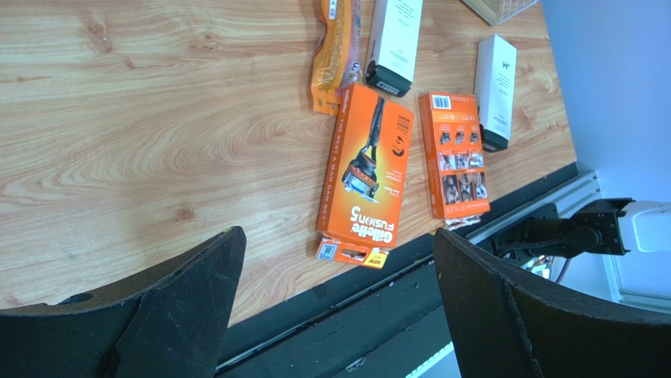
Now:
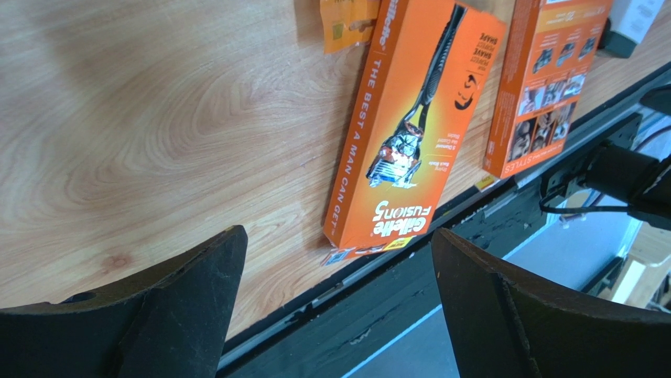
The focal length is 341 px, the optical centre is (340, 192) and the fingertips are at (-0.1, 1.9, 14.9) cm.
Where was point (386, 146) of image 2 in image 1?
[352, 165]
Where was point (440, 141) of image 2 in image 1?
[389, 174]
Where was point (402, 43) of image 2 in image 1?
[352, 110]
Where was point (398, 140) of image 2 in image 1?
[359, 163]
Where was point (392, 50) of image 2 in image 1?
[348, 113]
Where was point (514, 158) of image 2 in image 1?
[450, 202]
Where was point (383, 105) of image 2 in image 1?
[346, 140]
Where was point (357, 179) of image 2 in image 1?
[336, 182]
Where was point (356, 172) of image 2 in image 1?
[335, 179]
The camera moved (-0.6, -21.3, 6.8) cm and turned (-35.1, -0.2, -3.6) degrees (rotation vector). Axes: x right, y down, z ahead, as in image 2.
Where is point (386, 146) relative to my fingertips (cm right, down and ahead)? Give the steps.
In image 1: (352, 165)
Lens distortion: small
Without the rotation = (352, 165) rotated by (35.1, 0.2, 3.6) degrees = (367, -89)
Shift in y = -89 - 146 = -235 px
Pixels from centre = -89 - 192 = -281 px
Depth = (focal length · move down - pixels from centre · move ahead) / shift = (341 · (-21.3) - (-281) · 6.8) / (-235) = (-7263.3 - (-1910.8)) / (-235) = -5352.5 / (-235) = 22.8 cm
Right of the camera = (x - centre x) · depth / focal length = (386 - 340) · 22.8 / 341 = 3.1 cm
Down from the camera = (y - centre y) · depth / focal length = (146 - 192) · 22.8 / 341 = -3.1 cm
Offset = (right, down, depth) - fingertips = (3.1, -3.1, 22.8) - (-0.1, 1.9, 14.9) = (3.2, -5.0, 7.9) cm
Between the fingers? no
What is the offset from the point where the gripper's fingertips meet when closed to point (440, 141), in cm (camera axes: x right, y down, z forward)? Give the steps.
In image 1: (389, 174)
Lens distortion: small
Without the rotation = (389, 174) rotated by (35.1, 0.2, 3.6) degrees = (413, -71)
Shift in y = -71 - 141 = -212 px
Pixels from centre = -71 - 192 = -263 px
Depth = (focal length · move down - pixels from centre · move ahead) / shift = (341 · (-21.3) - (-263) · 6.8) / (-212) = (-7263.3 - (-1788.4)) / (-212) = -5474.9 / (-212) = 25.8 cm
Right of the camera = (x - centre x) · depth / focal length = (440 - 340) · 25.8 / 341 = 7.6 cm
Down from the camera = (y - centre y) · depth / focal length = (141 - 192) · 25.8 / 341 = -3.9 cm
Offset = (right, down, depth) - fingertips = (7.6, -3.9, 25.8) - (-0.1, 1.9, 14.9) = (7.7, -5.8, 10.9) cm
Between the fingers? no
